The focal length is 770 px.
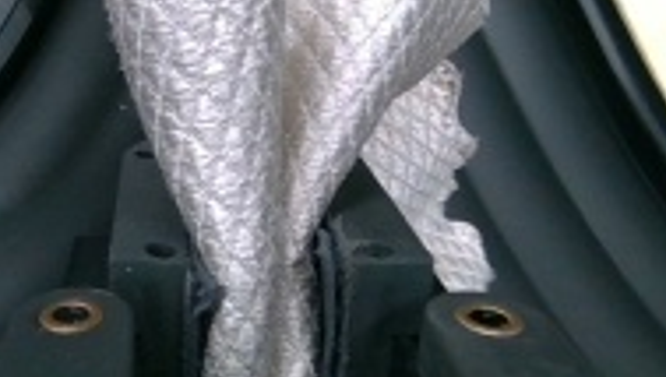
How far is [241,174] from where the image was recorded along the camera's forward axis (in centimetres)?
8.0

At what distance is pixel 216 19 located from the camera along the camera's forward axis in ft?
0.248

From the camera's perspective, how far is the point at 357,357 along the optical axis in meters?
0.082

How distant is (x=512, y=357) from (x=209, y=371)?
0.031 m

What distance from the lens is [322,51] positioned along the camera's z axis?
89 mm

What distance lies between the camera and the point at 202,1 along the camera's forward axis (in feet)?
0.245

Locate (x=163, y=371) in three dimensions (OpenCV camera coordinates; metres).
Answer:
(-0.018, 0.019, 0.079)

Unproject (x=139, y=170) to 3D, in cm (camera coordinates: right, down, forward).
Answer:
(-2.5, -0.2, 9.6)

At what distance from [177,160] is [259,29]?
16mm

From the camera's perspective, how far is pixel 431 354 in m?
0.075

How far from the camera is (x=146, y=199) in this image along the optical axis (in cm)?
8.9

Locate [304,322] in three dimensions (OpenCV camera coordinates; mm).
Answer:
(-3, 15, 88)

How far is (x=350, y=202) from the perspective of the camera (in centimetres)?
9.2

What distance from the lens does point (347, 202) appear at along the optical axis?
9.2cm

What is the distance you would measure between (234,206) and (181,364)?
18 millimetres
